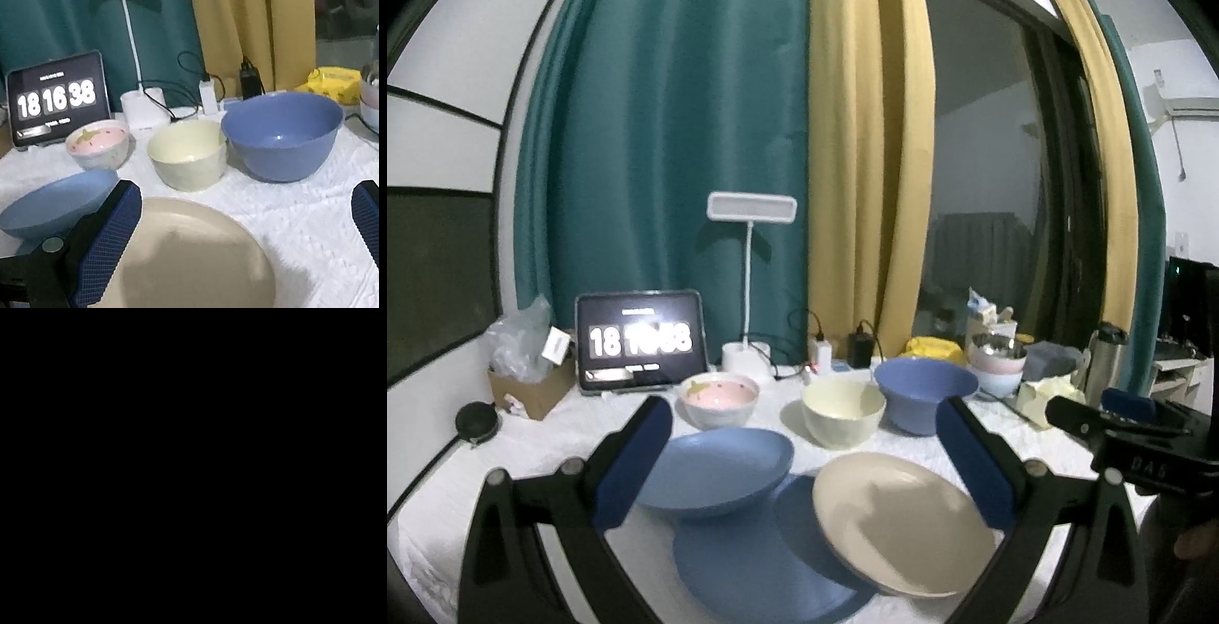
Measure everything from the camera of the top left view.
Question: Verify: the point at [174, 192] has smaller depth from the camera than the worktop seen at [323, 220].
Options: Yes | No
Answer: No

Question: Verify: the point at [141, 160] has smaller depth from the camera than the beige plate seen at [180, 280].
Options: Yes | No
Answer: No

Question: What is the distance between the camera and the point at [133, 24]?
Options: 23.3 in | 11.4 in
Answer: 23.3 in

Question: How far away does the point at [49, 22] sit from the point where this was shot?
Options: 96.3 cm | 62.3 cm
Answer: 62.3 cm

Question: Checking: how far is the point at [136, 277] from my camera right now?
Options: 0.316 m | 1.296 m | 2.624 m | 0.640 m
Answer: 0.316 m

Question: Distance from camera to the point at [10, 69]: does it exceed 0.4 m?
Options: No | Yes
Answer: Yes

